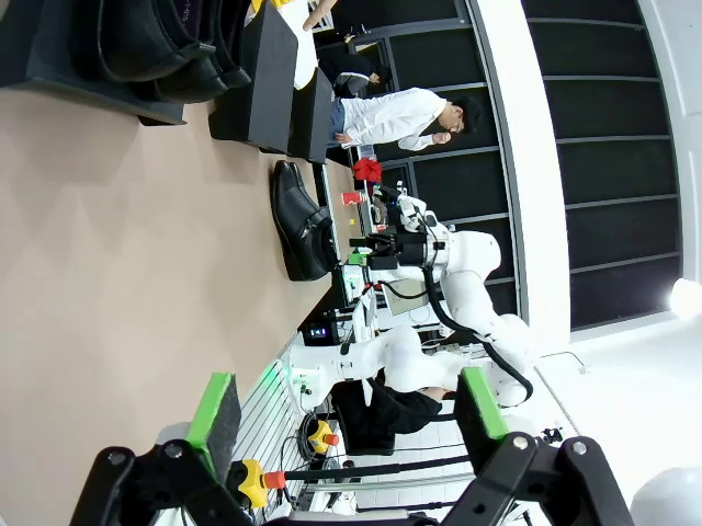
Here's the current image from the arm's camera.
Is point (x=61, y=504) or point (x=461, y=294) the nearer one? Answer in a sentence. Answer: In this photo, of point (x=61, y=504) and point (x=461, y=294), the one closer to the camera is point (x=61, y=504).
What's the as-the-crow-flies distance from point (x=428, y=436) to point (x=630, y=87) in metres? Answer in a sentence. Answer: Taking depth into account, point (x=428, y=436) and point (x=630, y=87) are 4.80 m apart.
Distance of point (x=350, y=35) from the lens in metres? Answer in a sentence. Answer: Point (x=350, y=35) is at a depth of 4.48 m.
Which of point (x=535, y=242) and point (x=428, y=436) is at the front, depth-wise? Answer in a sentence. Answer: Out of point (x=535, y=242) and point (x=428, y=436), closest to the camera is point (x=428, y=436).
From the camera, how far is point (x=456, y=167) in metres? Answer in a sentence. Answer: The estimated depth of point (x=456, y=167) from the camera is 4.83 m.
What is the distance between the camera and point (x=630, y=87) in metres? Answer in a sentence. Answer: The range from the camera to point (x=630, y=87) is 3.78 m.
